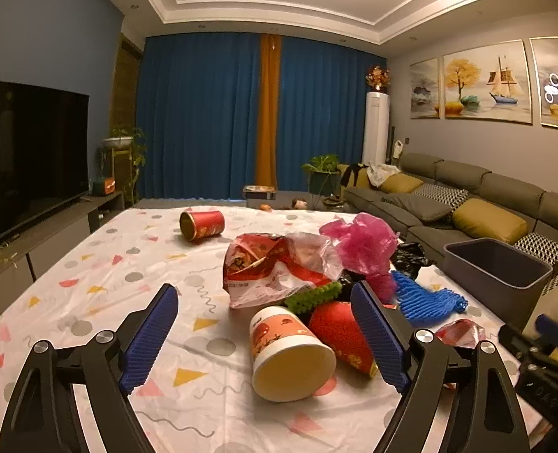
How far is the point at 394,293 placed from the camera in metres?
0.300

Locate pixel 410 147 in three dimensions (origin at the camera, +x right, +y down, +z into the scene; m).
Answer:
(1.767, -1.033, 2.896)

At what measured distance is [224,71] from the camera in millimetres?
2835

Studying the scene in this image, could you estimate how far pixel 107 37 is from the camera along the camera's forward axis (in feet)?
4.938

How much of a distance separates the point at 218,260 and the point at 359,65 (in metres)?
3.831

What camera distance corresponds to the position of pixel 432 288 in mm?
383

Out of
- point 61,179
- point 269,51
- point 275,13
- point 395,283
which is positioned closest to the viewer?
point 395,283

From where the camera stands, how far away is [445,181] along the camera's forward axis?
206.8cm

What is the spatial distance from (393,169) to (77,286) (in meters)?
2.998

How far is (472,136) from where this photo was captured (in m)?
1.821

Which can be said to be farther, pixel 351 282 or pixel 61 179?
pixel 61 179

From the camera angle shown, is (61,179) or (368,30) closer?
(61,179)

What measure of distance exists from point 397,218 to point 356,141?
203.2cm

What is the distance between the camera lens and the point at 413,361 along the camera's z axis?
0.214 feet

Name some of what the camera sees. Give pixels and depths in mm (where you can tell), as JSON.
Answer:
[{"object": "red gold-rimmed cup", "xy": [343, 335], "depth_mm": 231}, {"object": "white paper cup", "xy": [288, 360], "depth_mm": 181}, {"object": "counter", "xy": [61, 288], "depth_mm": 276}, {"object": "red snack bag", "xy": [271, 267], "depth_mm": 299}, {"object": "blue foam net", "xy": [424, 300]}, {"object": "pink plastic bag", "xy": [362, 242], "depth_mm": 317}]

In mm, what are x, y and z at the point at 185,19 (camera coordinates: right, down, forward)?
(-1125, -2586, 2154)

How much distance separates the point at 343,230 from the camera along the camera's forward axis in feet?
1.083

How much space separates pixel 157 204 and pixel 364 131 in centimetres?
308.5
